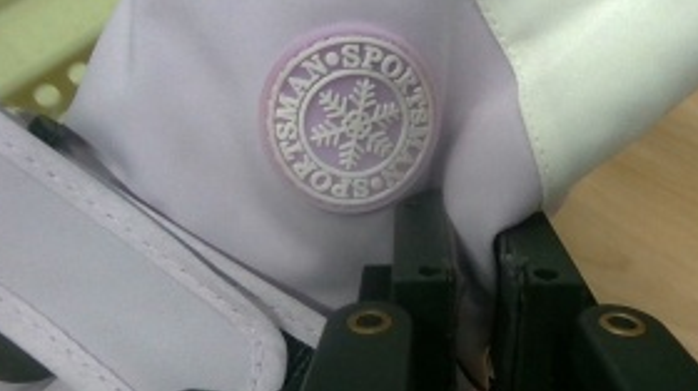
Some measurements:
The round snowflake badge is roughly 29 mm across.
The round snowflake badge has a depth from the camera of 96 mm.
